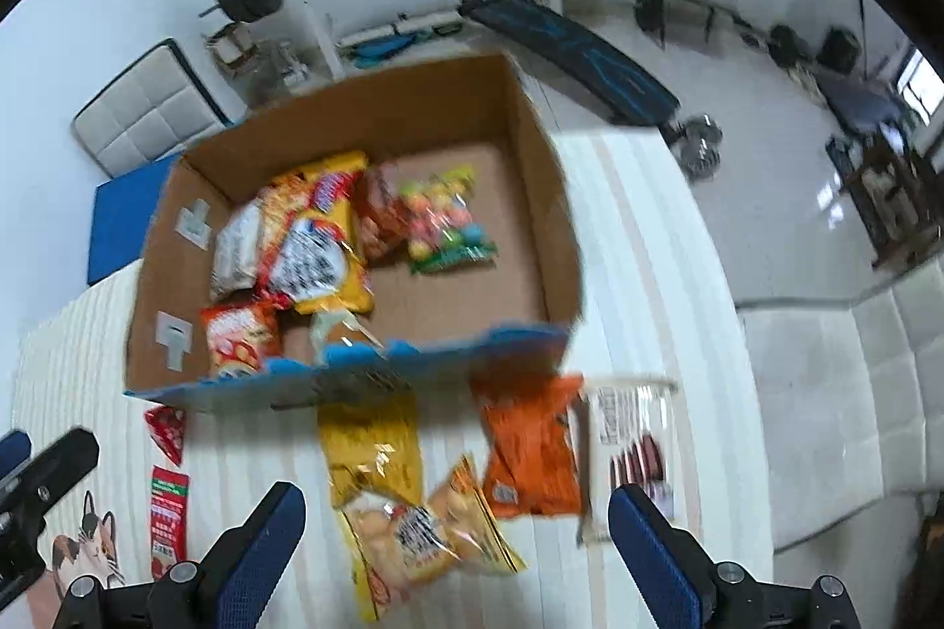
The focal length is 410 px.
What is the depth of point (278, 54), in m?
1.392
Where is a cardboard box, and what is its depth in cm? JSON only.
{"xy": [434, 116], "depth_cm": 32.4}
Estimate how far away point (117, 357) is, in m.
0.402
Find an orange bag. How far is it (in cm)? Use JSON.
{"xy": [532, 475], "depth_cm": 26.7}
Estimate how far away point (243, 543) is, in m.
0.078
